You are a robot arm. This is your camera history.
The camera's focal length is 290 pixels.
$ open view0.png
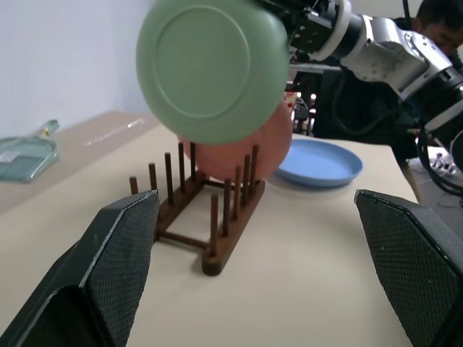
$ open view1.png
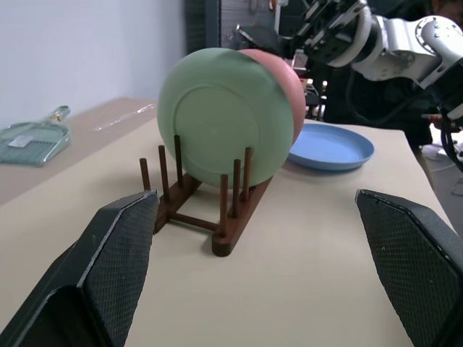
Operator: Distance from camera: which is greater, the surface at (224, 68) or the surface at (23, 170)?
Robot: surface at (23, 170)
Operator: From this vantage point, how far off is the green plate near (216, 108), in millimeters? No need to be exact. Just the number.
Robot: 328
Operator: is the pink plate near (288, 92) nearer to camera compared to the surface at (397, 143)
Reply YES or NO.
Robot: YES
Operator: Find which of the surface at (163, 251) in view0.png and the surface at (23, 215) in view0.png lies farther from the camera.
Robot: surface at (23, 215) in view0.png
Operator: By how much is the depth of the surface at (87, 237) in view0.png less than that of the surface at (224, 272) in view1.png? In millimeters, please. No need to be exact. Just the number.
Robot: 226
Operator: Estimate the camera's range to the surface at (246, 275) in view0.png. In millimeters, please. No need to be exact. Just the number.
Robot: 312
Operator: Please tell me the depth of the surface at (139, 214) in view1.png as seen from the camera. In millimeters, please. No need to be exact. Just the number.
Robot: 84
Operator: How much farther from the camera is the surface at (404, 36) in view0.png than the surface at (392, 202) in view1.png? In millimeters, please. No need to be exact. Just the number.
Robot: 238
